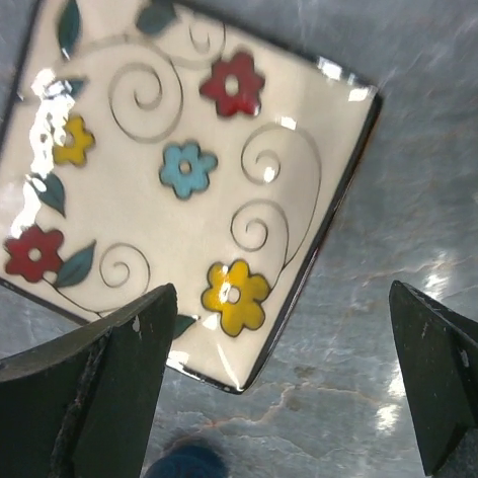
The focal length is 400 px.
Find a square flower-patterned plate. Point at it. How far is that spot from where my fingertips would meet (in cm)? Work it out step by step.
Where the fingertips would meet: pixel (282, 294), depth ≈ 14.9 cm
Square flower-patterned plate: pixel (176, 149), depth ≈ 24.5 cm
Forward = object depth − fingertip depth = 24.5 − 14.9 = 9.6 cm
Right of the fingertips ≈ -6.7 cm
Down from the fingertips ≈ -7.7 cm
Total distance = √(forward² + right² + down²) = √(9.6² + (-6.7)² + (-7.7)²) = 14.0 cm
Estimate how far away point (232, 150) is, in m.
0.241
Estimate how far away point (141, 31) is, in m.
0.232
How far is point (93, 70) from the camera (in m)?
0.240
